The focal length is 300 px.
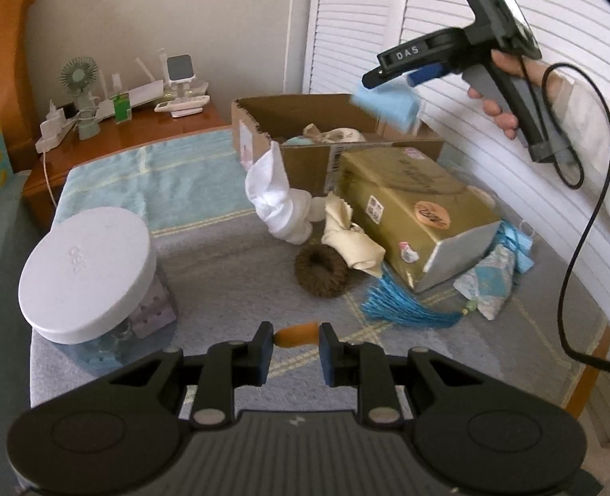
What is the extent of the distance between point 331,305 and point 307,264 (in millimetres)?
36

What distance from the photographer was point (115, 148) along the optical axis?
48.5 cm

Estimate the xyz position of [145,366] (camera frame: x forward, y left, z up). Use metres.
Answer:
(0.076, 0.049, -0.036)

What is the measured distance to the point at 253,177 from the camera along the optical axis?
21.6cm

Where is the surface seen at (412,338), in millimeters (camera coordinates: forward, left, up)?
(197, -77, -64)

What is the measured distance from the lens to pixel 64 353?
0.403 ft

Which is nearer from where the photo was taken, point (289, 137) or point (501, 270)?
point (501, 270)

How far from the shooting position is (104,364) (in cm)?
14.3

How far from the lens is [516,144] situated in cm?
32.4

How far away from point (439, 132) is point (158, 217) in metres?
0.455

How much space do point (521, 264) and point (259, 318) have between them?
25.5cm

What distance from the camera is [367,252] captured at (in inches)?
8.56

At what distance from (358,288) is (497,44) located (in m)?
0.231

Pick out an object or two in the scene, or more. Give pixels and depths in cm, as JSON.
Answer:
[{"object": "brown scrunchie", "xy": [320, 270], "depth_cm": 23.1}, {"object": "cream cloth", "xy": [348, 238], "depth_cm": 22.4}, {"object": "gold box", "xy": [416, 206], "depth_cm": 20.7}, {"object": "patterned pouch", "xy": [487, 278], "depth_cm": 22.0}, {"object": "blue tassel", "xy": [404, 306], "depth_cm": 21.0}, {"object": "white knotted cloth", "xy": [280, 198], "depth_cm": 21.4}]

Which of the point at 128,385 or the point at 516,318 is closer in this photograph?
the point at 128,385

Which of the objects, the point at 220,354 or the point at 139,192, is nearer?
the point at 220,354

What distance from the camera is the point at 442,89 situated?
1.349 feet

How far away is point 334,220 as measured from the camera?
0.774ft
